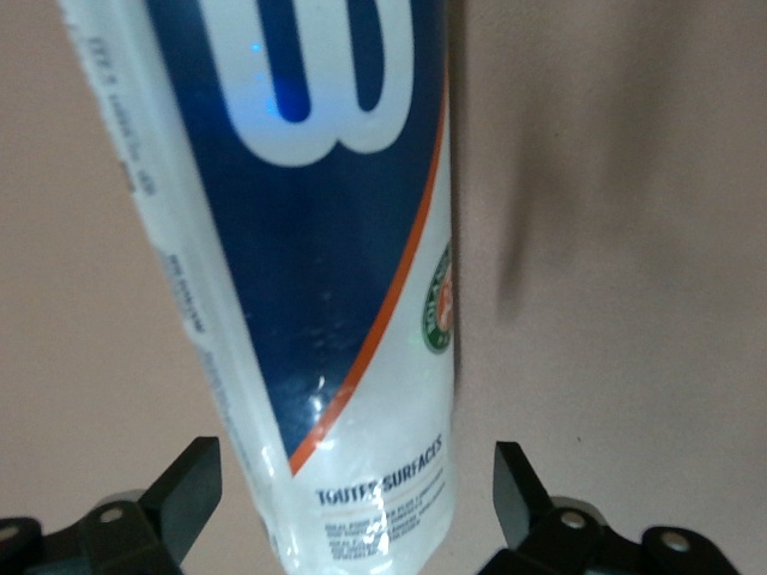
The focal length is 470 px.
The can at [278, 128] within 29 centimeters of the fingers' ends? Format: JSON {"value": true}
